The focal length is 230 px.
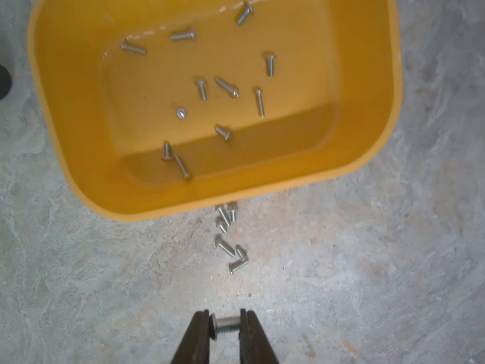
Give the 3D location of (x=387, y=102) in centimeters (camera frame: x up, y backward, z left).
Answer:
(5.0, -15.9, -9.6)

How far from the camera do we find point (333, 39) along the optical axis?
201 mm

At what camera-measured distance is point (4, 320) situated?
242mm

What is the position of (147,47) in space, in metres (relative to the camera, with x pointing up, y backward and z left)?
(0.112, -0.199, 0.086)

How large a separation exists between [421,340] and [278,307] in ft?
0.503

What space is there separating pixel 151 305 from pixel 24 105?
23.1cm

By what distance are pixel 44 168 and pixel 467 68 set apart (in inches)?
15.88

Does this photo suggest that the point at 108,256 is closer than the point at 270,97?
No

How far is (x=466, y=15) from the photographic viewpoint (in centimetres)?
20.3

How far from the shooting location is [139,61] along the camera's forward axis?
0.201 meters

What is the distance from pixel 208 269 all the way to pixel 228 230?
45 mm

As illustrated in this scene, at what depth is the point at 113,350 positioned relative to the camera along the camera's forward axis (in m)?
0.247

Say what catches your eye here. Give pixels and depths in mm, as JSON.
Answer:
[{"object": "storage box", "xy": [77, 136], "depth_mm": 172}]

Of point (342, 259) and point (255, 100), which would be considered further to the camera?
point (342, 259)

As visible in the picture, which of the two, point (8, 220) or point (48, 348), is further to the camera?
point (48, 348)

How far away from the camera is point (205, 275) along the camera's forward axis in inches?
9.26

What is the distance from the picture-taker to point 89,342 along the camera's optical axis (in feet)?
0.806

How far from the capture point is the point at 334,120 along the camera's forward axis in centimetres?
21.1
